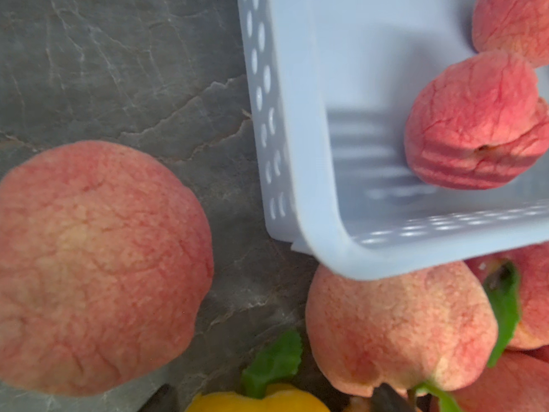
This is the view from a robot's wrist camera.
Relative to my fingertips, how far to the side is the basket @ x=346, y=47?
4.1 centimeters right
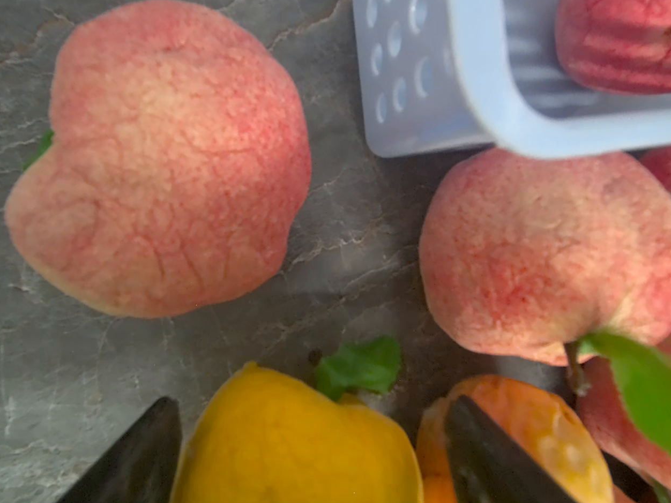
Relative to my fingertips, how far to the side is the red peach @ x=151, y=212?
3.2 centimeters left
